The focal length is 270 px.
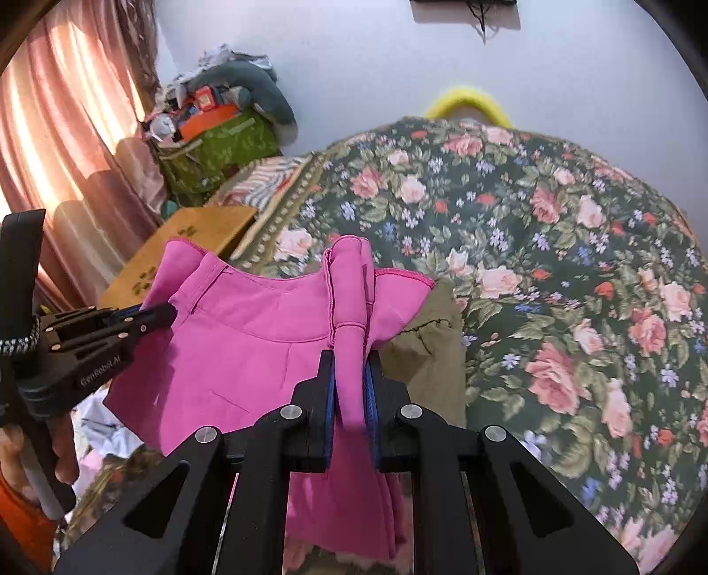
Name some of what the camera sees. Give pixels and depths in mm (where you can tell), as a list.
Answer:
- curtain (66, 155)
- pants (248, 345): 168 mm

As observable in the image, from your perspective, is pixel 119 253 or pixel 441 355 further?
pixel 119 253

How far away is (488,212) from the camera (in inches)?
12.38

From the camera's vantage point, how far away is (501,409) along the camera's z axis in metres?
0.137

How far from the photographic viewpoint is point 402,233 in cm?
34.7

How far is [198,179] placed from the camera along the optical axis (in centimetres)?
118.5

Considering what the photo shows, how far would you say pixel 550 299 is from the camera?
210 millimetres

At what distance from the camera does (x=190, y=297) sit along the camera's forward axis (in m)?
0.202

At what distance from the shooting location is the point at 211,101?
3.039ft

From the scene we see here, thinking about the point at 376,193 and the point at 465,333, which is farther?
the point at 376,193

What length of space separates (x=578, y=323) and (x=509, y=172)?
0.257 meters

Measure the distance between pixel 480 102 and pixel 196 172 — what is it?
1.362 metres

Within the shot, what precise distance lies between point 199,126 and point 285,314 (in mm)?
1257

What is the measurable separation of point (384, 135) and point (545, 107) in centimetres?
89.7

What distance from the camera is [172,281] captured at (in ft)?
0.678

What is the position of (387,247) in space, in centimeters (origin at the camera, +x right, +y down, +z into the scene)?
(5.3, -6.0, 34.6)

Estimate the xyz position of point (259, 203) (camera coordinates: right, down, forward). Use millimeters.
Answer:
(-207, -213, 604)

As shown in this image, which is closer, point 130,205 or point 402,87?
point 402,87
